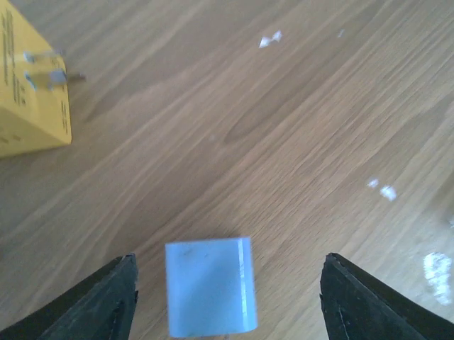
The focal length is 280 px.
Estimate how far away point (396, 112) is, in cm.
17.6
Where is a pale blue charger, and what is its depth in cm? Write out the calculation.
Location: (210, 272)
Endpoints: (167, 291), (253, 284)
Apparent size = sqrt((253 - 167)**2 + (291 - 284)**2) = 86 px
Physical size ~ 4.0 cm
Distance = focal length * physical size / apparent size = 280 * 4.0 / 86 = 13.0 cm
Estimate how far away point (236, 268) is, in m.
0.128
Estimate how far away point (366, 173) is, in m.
0.167
